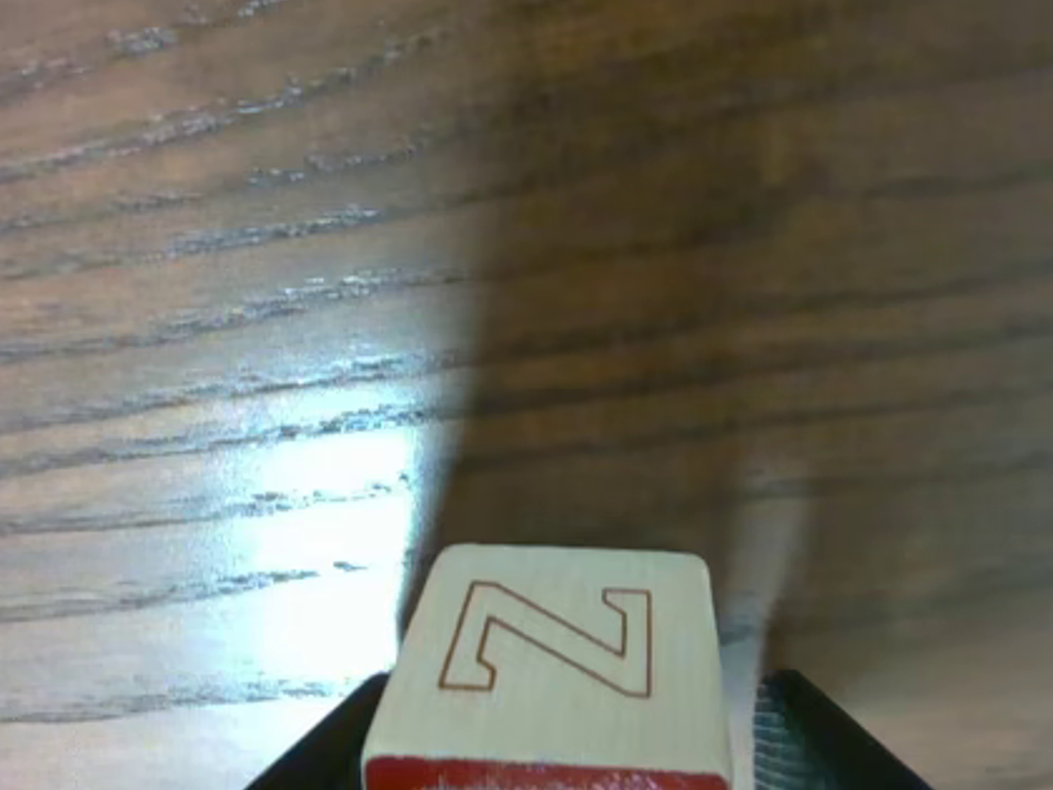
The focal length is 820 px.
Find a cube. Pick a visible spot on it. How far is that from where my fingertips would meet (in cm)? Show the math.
Where the fingertips would meet: at (574, 734), depth ≈ 9.5 cm
Cube: at (547, 741), depth ≈ 6.5 cm
Ahead = object depth - fingertip depth = 6.5 - 9.5 = -3.0 cm
Right of the fingertips ≈ -0.2 cm
Down from the fingertips ≈ -1.0 cm
Total distance = √(ahead² + right² + down²) = √((-3.0)² + (-0.2)² + (-1.0)²) = 3.2 cm
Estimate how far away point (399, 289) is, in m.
0.08
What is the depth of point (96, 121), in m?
0.07
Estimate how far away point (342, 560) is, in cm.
9.1
